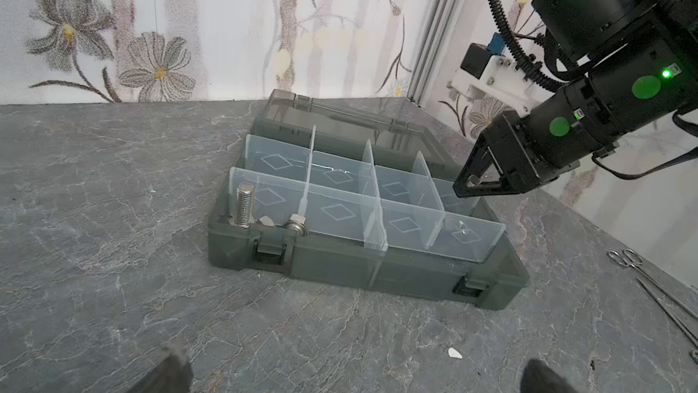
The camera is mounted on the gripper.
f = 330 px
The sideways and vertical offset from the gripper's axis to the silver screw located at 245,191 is 4 in to the left and 2 in down.
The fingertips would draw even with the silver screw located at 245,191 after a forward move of 8 in.
